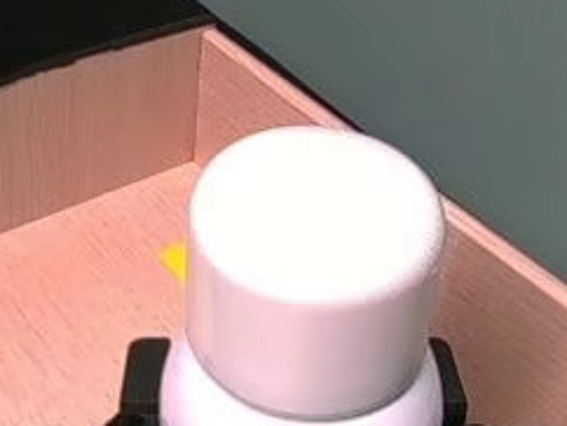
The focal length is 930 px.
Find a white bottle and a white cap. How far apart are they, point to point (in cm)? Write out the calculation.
White bottle: at (303, 382), depth ≈ 11.5 cm
White cap: at (317, 225), depth ≈ 11.8 cm
Offset across the image ≈ 1.9 cm
Depth offset = 11.8 - 11.5 = 0.3 cm
Distance = √(offset across the image² + depth offset²) = √(1.9² + 0.3²) = 1.9 cm
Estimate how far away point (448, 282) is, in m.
0.24
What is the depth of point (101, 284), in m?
0.27
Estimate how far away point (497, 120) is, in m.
0.43
